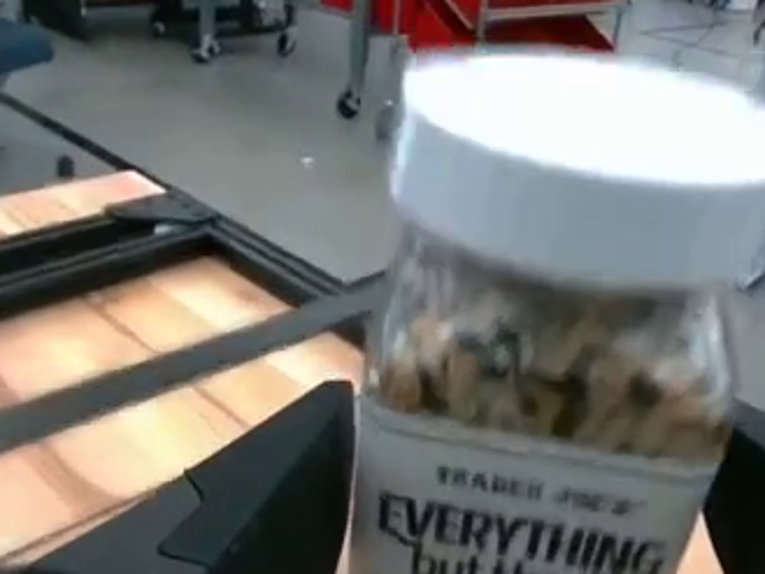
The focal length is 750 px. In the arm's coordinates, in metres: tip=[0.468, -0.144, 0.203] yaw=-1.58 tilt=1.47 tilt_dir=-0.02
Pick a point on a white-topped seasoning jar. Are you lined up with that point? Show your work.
White-topped seasoning jar: at (589, 168)
Where the gripper would land if lowered straight down: below the picture
Gap right in the picture ≈ -0.003 m
Gap up in the picture ≈ -0.029 m (measured parallel to the ground, though from here the point appears above the landing spot)
Picture right, in the arm's axes = (cos(yaw), sin(yaw)) = (cos(-1.58), sin(-1.58)) = (-0.009, -1.000)
Picture up, in the arm's axes = (-sin(yaw), cos(yaw)) = (1.000, -0.009)
Move = gap right * picture right + gap up * picture up = -0.003 * (-0.009, -1.000) + (-0.029) * (1.000, -0.009) = (-0.029, 0.003) m
Target = tip + move = (0.468, -0.144) + (-0.029, 0.003) = (0.439, -0.141) m
Length of the move = sqrt((-0.029)^2 + 0.003^2) = 0.029 m
Lined up (within 0.02 m)? 0.029 >= 0.02, so no
